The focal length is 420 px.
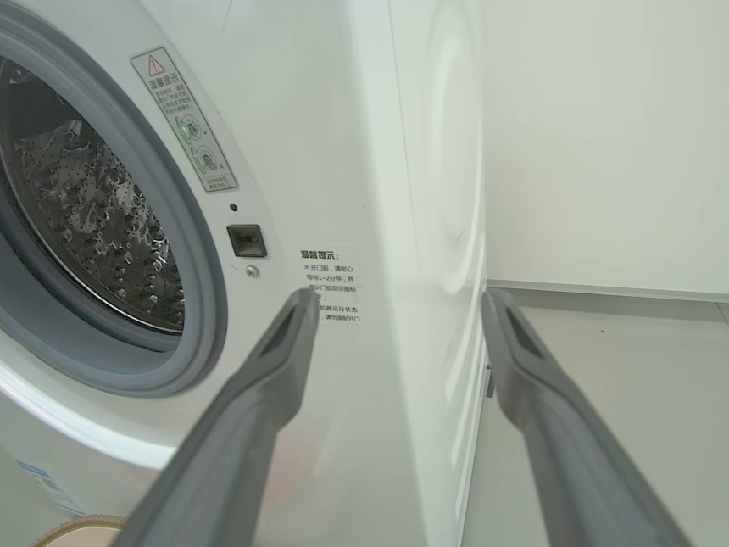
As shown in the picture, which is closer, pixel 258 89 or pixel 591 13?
pixel 258 89

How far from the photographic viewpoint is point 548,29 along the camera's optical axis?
652 mm

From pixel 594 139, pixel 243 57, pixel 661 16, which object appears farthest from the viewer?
pixel 594 139

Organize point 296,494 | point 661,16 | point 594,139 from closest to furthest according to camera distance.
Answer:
1. point 296,494
2. point 661,16
3. point 594,139

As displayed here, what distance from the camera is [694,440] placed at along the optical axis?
58.1cm

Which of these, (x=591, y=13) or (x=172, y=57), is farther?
(x=591, y=13)

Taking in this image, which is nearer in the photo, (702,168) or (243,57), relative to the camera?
(243,57)

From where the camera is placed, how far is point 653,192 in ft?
2.323

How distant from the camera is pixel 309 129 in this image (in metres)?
0.192

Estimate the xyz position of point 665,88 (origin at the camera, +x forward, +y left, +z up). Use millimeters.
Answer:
(633, -470, 291)

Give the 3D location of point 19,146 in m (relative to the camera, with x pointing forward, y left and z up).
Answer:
(0.429, 0.349, 0.129)

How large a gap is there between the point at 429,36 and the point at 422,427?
0.857 ft

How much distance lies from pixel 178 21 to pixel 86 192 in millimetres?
351

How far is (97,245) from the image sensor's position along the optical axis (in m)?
0.483

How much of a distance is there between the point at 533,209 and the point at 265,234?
0.676 metres

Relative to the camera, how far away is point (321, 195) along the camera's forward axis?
205 millimetres

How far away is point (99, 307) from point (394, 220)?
41.4 cm

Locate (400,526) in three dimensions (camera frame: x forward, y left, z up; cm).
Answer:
(33.1, -2.9, -20.8)

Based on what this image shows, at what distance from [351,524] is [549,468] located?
1.136 feet

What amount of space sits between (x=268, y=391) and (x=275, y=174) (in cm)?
15.0

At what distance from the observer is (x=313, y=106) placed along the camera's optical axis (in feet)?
0.612

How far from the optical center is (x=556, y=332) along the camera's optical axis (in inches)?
33.70

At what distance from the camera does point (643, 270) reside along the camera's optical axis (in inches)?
30.53
